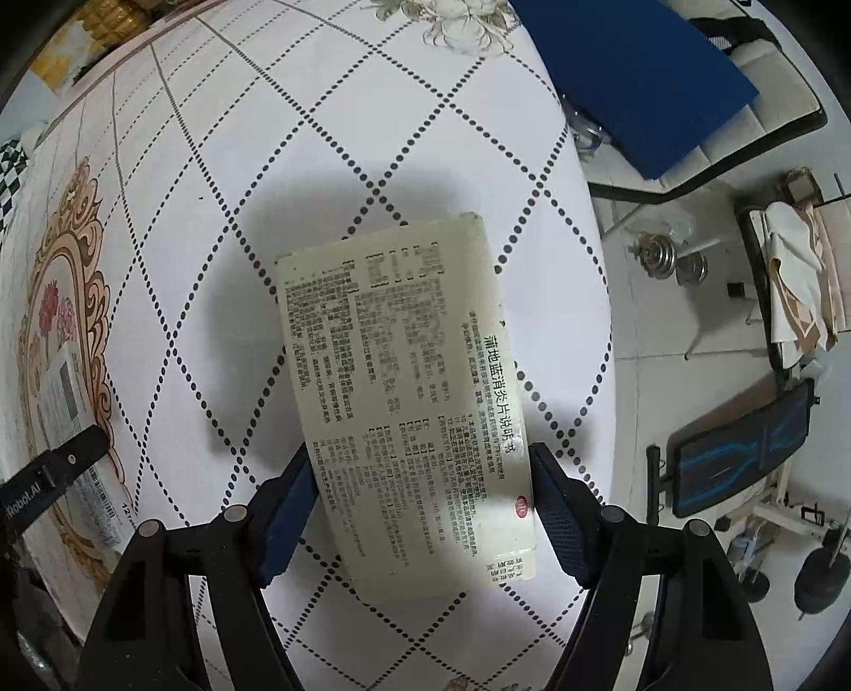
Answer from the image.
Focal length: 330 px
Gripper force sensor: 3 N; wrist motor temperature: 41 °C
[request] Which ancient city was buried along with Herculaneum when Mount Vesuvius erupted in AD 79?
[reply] Pompeii was buried along with Herculaneum by the eruption.
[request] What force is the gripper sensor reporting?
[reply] The gripper force sensor is reporting 3 N.
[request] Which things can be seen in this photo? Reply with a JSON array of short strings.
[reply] ["pale box with printed Chinese text", "black gripper fingers", "patterned white tablecloth", "dark blue flat sheet", "light cushioned seat", "white label with a barcode", "tiled floor", "black panel with blue streaks"]
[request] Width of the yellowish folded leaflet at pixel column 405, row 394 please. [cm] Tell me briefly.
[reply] Maybe 7.4 centimetres.
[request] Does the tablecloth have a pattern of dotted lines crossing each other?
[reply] Yes, it does.
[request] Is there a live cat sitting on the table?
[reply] No, there isn't.
